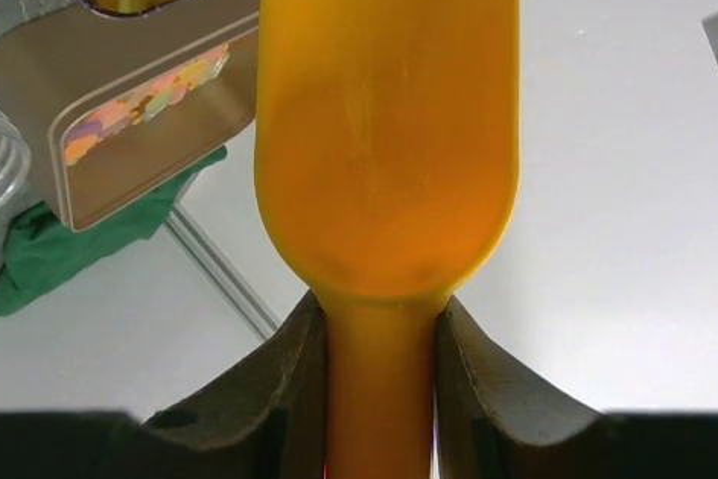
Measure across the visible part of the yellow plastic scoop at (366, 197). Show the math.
Physical size ~ 5.0 cm
Endpoints: (259, 197), (513, 197)
Size in pixels = 513 - 259 = 254 px
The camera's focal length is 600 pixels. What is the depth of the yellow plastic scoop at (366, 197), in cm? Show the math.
Depth = focal length * physical size / size in pixels = 600 * 5.0 / 254 = 11.8 cm
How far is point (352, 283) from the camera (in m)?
0.116
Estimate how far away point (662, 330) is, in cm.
59.0
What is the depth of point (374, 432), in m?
0.118
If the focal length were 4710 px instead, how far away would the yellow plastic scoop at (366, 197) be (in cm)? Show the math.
Depth = focal length * physical size / size in pixels = 4710 * 5.0 / 254 = 92.7 cm
